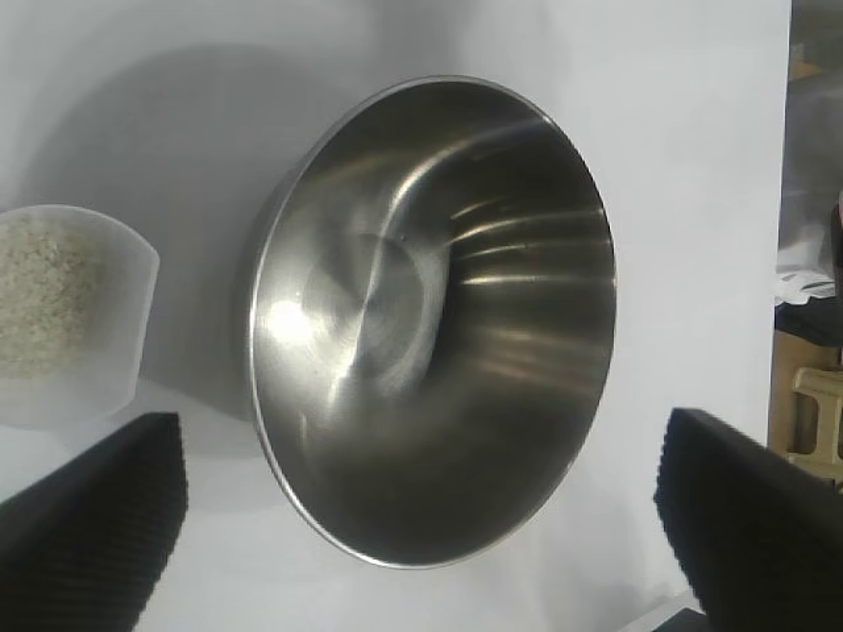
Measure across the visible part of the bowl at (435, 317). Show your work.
Physical size ≈ 19.1 cm
Opposite edges: (432, 78), (432, 565)
Size in the image = 565 - 78 = 487 px
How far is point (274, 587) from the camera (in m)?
0.36
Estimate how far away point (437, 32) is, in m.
0.41
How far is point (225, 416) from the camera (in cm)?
33.9
